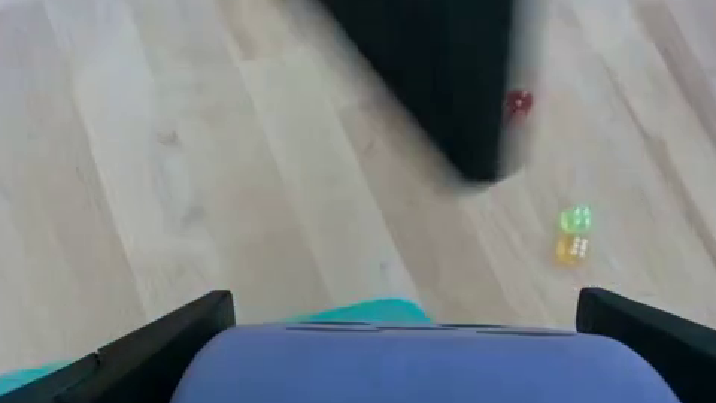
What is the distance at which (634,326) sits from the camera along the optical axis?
8.6 centimetres

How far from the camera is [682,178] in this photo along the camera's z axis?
1.043 ft

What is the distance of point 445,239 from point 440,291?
31 mm

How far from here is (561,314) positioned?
279 millimetres

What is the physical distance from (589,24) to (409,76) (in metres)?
0.330

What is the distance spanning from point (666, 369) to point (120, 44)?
0.307 meters

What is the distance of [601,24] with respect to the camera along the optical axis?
0.344 metres

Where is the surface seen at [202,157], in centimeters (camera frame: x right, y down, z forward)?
(-8.8, -2.5, 27.3)

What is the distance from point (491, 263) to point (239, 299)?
0.144 m

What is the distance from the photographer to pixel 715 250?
30.6 cm

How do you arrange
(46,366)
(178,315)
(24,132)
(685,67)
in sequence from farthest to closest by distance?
(685,67) > (24,132) > (46,366) > (178,315)

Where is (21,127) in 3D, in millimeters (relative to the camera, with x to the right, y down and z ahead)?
(-183, -40, 263)

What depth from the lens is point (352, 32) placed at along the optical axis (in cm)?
7.4

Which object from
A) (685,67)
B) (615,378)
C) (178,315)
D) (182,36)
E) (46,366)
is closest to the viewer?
(615,378)

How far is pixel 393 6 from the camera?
0.068 meters

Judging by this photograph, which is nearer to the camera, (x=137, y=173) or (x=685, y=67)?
(x=137, y=173)

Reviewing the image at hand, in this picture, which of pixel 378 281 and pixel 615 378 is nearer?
pixel 615 378

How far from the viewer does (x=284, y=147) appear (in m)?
0.283

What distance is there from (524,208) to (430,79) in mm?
243

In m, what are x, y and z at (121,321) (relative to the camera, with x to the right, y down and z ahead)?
(-0.120, 0.061, 0.242)

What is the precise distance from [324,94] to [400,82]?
0.229 m

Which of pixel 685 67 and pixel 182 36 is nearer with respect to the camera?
pixel 182 36

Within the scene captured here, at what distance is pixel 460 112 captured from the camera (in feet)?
0.235
